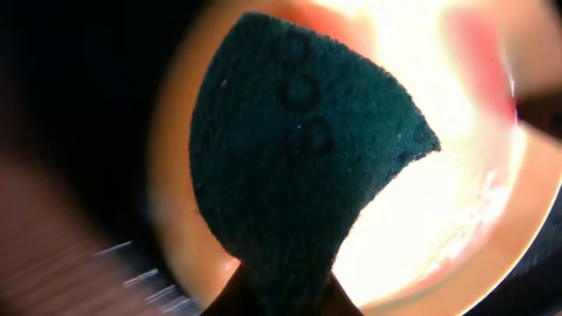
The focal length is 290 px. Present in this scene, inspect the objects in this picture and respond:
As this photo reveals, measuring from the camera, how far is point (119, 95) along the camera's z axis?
4.09 inches

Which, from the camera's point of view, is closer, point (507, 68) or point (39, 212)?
point (39, 212)

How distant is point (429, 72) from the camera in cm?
12.7

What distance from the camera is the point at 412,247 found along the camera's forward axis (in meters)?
0.156

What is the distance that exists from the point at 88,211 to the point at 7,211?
2.9cm

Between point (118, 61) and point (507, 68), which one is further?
point (507, 68)

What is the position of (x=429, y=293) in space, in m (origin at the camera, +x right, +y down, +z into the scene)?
(0.087, 0.080, 0.167)

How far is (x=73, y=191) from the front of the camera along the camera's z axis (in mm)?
112

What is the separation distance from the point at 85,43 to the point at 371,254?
0.155m

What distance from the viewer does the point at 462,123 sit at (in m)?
0.140

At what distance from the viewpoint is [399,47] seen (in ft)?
0.387

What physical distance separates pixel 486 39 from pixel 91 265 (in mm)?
204

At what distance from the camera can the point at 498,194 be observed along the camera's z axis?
157 millimetres

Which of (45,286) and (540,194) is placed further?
(540,194)

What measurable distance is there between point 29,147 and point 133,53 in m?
0.053

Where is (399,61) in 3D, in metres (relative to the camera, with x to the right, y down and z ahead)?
(0.050, -0.042, 0.122)

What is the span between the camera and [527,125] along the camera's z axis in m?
0.141
